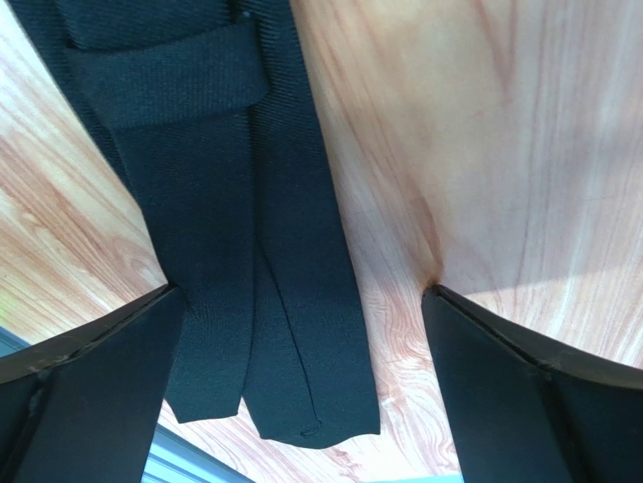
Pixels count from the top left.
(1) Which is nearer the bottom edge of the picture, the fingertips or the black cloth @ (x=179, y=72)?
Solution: the fingertips
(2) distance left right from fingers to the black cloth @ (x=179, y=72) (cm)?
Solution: 2.4 centimeters left
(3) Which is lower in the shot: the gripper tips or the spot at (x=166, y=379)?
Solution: the spot at (x=166, y=379)
